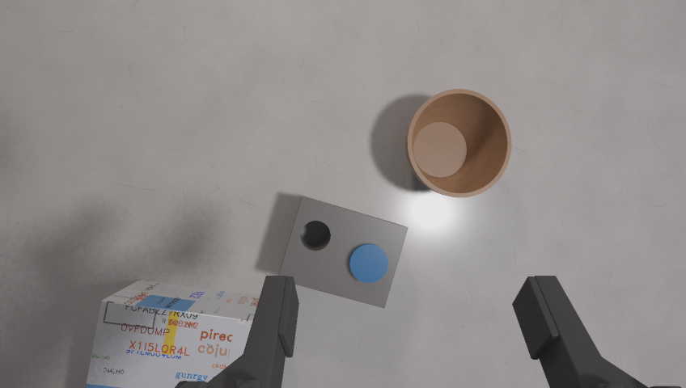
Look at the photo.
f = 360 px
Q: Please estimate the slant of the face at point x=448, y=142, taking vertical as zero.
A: about 90 deg
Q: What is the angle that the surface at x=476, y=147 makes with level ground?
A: about 63 deg
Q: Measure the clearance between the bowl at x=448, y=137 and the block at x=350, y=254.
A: about 4.5 centimetres
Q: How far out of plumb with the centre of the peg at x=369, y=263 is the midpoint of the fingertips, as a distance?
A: about 4.7 centimetres
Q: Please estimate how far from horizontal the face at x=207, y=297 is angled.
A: about 90 deg
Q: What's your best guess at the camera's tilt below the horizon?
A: about 83 deg
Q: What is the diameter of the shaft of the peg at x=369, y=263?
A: about 3.8 centimetres
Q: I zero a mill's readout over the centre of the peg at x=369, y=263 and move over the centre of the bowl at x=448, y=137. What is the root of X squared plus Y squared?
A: about 15.1 centimetres
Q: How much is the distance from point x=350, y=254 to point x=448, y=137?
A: about 17.9 centimetres
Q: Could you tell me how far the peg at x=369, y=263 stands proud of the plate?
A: about 0.6 centimetres
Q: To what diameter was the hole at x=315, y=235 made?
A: about 3.0 centimetres
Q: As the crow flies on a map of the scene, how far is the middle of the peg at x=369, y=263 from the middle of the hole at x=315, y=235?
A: about 5.9 centimetres
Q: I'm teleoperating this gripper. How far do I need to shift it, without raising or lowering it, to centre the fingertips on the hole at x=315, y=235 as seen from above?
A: about 2.4 centimetres
